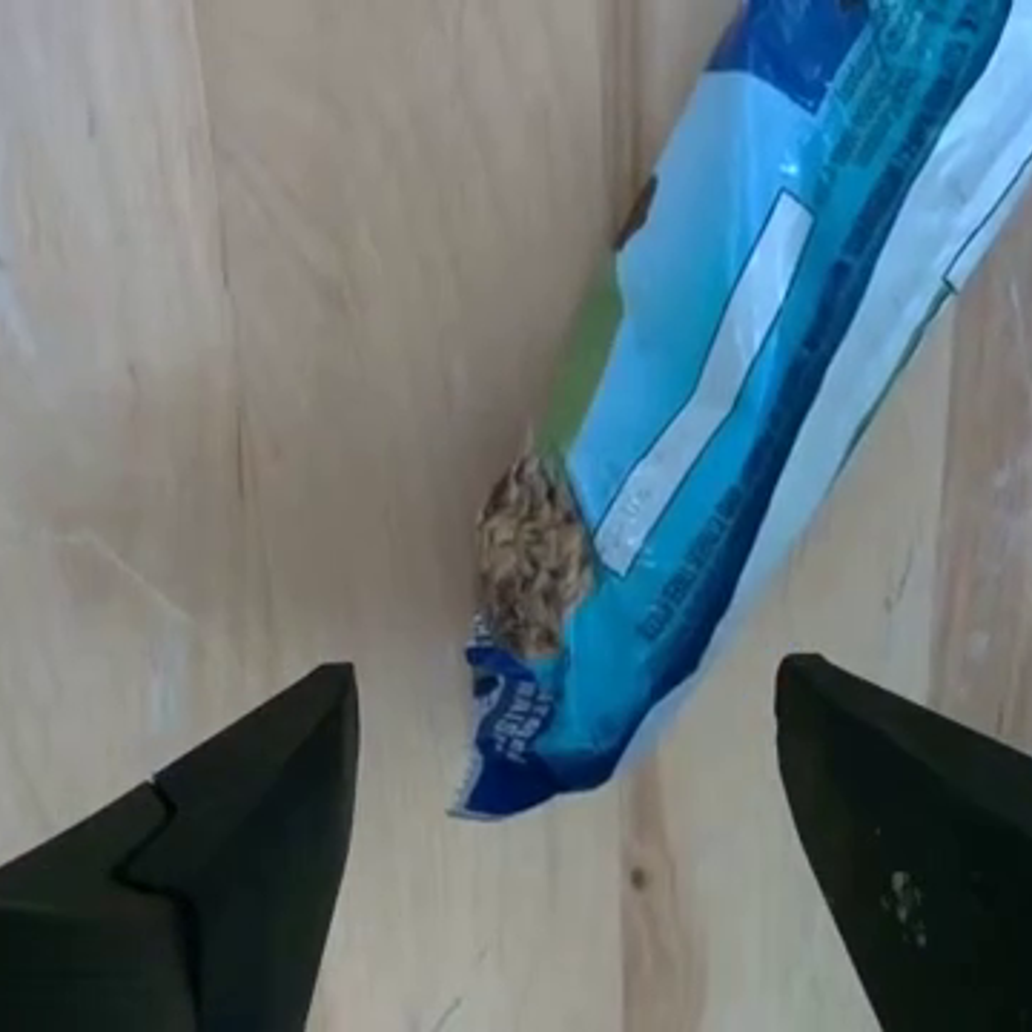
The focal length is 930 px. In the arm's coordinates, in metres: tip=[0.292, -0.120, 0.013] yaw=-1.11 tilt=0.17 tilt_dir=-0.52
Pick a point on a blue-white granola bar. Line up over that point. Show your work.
Blue-white granola bar: at (769, 374)
Where the gripper would land: (561, 686)
Gap right in the picture ≈ 0.020 m
Gap up in the picture ≈ 0.037 m
Picture right, in the arm's axes = (cos(yaw), sin(yaw)) = (cos(-1.11), sin(-1.11)) = (0.445, -0.896)
Picture up, in the arm's axes = (-sin(yaw), cos(yaw)) = (0.896, 0.445)
Move = gap right * picture right + gap up * picture up = 0.020 * (0.445, -0.896) + 0.037 * (0.896, 0.445) = (0.042, -0.001) m
Target = tip + move = (0.292, -0.120) + (0.042, -0.001) = (0.334, -0.121) m
Distance to move = sqrt(0.042^2 + (-0.001)^2) = 0.042 m
Already lined up (within 0.02 m)? 0.042 >= 0.02, so no
